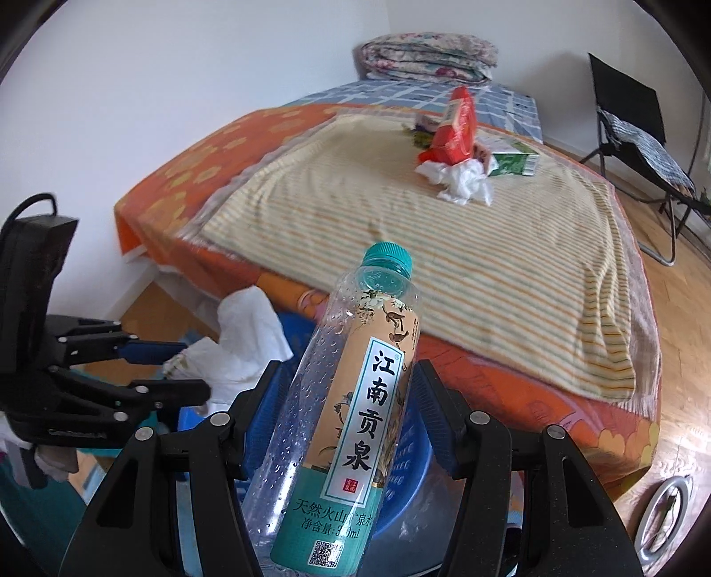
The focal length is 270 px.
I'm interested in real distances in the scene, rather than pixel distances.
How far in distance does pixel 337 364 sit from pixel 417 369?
0.108 ft

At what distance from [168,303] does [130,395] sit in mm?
733

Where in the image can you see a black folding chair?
(629, 96)

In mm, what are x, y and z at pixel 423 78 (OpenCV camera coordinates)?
(390, -1147, 1073)

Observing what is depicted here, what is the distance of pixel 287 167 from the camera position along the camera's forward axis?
15.00 inches

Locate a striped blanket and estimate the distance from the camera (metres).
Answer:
[445, 249], 0.251 metres

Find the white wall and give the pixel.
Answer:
(200, 80)

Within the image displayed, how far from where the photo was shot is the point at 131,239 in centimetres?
61.9

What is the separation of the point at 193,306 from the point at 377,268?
2.303 ft

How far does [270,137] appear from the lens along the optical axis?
21.49 inches

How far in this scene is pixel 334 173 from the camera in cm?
35.5

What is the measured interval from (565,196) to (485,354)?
0.314 m

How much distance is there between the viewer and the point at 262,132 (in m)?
0.592

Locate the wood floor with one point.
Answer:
(680, 311)

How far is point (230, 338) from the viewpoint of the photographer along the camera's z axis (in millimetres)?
177

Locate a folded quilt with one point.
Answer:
[429,56]

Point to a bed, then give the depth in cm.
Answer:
(511, 284), 22.0 cm

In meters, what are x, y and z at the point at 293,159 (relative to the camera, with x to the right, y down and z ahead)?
(-0.090, -0.217, 0.394)

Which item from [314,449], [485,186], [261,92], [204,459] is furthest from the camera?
[261,92]

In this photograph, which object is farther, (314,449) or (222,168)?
(222,168)

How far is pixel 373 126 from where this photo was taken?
18.43 inches

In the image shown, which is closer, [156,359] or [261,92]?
[156,359]

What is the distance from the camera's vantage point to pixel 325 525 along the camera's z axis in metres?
0.068
